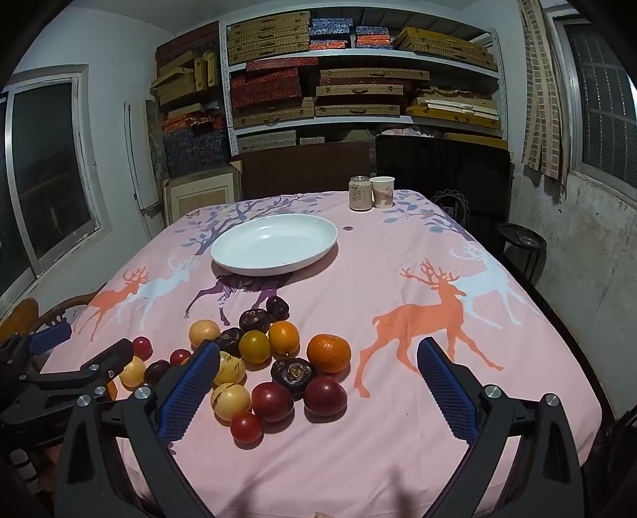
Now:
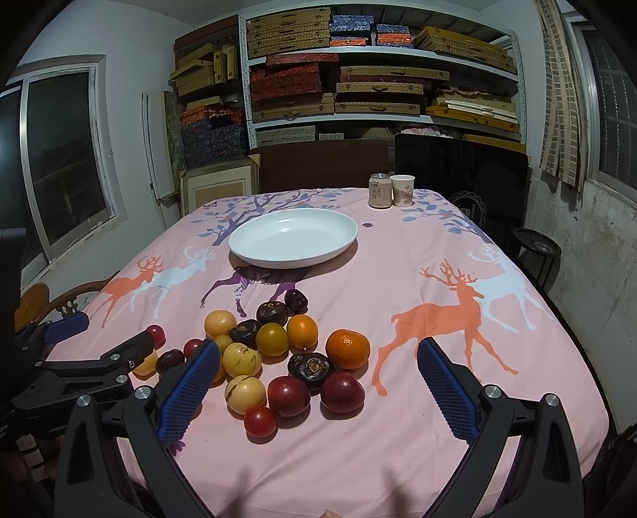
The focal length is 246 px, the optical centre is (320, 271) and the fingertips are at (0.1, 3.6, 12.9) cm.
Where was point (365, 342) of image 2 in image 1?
[345, 346]
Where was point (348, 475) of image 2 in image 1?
[335, 476]
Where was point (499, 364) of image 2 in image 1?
[483, 361]
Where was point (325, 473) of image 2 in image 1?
[313, 475]
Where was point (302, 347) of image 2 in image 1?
[284, 353]
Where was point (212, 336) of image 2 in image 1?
[197, 345]
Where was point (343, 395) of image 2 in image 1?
[325, 398]
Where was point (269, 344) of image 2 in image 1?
[252, 351]
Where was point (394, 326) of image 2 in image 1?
[376, 329]
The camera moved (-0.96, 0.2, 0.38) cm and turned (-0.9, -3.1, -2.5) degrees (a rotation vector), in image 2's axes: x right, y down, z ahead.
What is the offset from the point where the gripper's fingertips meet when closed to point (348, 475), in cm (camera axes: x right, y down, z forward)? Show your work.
Same point in image 1: (335, 476)
Lens distortion: too large to triangulate
Estimated depth ≈ 14.4 cm
Right of the camera ≈ 2.2 cm
Down from the camera ≈ 16.2 cm
Offset = (right, down, depth) − fingertips = (2.2, 16.2, 14.4) − (0.1, 3.6, 12.9) = (2.1, 12.6, 1.5) cm
Between the fingers? no
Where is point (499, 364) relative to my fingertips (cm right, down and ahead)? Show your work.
Same point in image 1: (483, 361)
Lens distortion: too large to triangulate
Estimated depth ≈ 21.1 cm
Right of the camera ≈ 20.6 cm
Down from the camera ≈ 10.6 cm
Offset = (right, down, depth) − fingertips = (20.6, 10.6, 21.1) − (0.1, 3.6, 12.9) = (20.5, 7.0, 8.2) cm
Between the fingers? no
